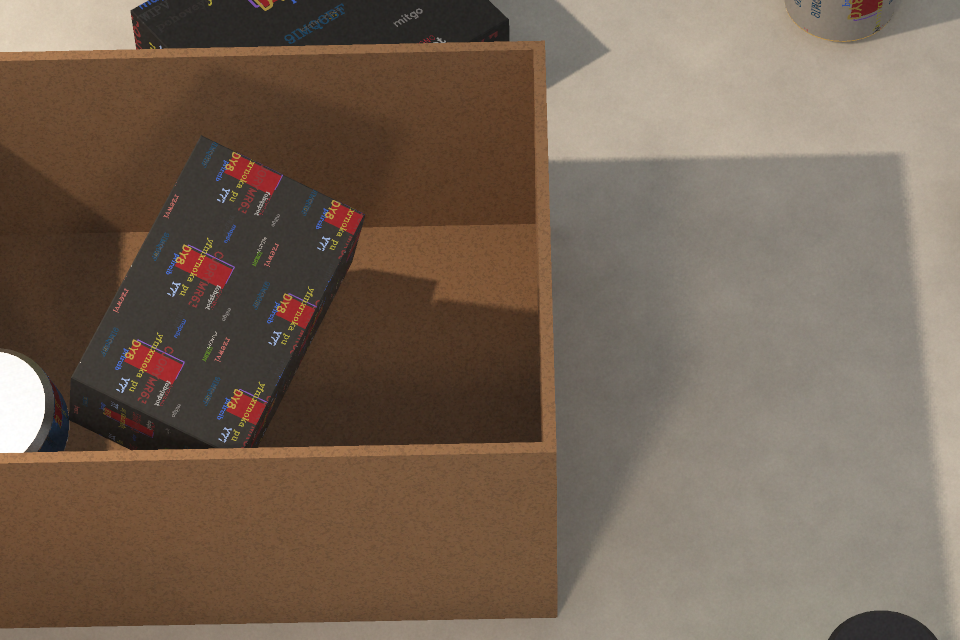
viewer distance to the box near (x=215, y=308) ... 1.90m.
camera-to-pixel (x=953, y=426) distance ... 2.07m.
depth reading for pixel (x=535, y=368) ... 2.10m.
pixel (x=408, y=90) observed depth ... 2.07m.
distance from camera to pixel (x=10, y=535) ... 1.92m.
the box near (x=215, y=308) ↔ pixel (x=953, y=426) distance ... 0.47m.
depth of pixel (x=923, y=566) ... 2.01m.
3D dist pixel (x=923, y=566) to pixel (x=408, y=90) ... 0.42m.
